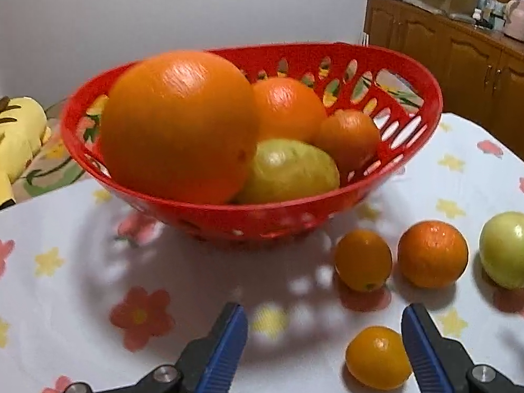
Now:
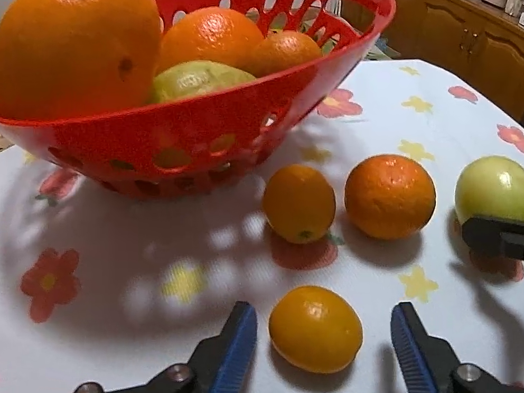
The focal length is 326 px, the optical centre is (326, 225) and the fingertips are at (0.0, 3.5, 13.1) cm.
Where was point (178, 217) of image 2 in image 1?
[259, 266]
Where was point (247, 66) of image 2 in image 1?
[318, 142]
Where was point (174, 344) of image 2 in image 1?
[266, 370]
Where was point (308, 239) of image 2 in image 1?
[371, 289]
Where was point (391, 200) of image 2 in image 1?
[436, 260]
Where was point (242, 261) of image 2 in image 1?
[316, 305]
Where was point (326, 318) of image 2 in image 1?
[390, 349]
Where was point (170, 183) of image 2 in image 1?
[259, 240]
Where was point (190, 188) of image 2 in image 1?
[272, 243]
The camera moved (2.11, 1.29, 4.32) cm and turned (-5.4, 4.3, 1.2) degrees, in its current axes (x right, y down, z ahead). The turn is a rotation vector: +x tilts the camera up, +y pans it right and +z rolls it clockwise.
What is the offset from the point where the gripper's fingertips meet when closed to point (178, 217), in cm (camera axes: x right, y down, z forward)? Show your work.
Match in image 1: (259, 266)
Lens distortion: too large to triangulate
Depth by eye ≈ 16.2 cm
Right of the camera ≈ -7.9 cm
Down from the camera ≈ -0.4 cm
Offset = (right, down, depth) - fingertips = (-7.9, -0.4, 16.2) - (0.0, 3.5, 13.1) = (-7.9, -3.9, 3.1) cm
Between the fingers? no
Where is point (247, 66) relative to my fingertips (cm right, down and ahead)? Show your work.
Match in image 1: (318, 142)
Lens distortion: too large to triangulate
Depth by eye ≈ 16.3 cm
Right of the camera ≈ -4.4 cm
Down from the camera ≈ -8.9 cm
Offset = (right, down, depth) - fingertips = (-4.4, -8.9, 16.3) - (0.0, 3.5, 13.1) = (-4.4, -12.4, 3.2) cm
Between the fingers? no
